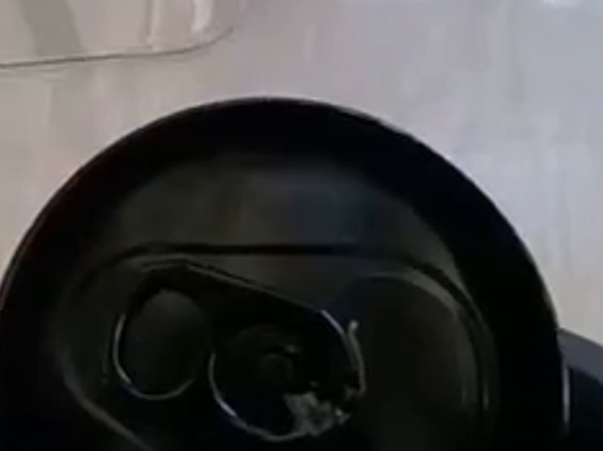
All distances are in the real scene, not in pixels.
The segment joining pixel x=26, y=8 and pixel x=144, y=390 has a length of 20.1 cm.
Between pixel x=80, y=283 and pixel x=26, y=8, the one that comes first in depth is pixel x=80, y=283.
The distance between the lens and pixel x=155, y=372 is 8.6 cm.
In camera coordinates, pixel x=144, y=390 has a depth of 8.5 cm.
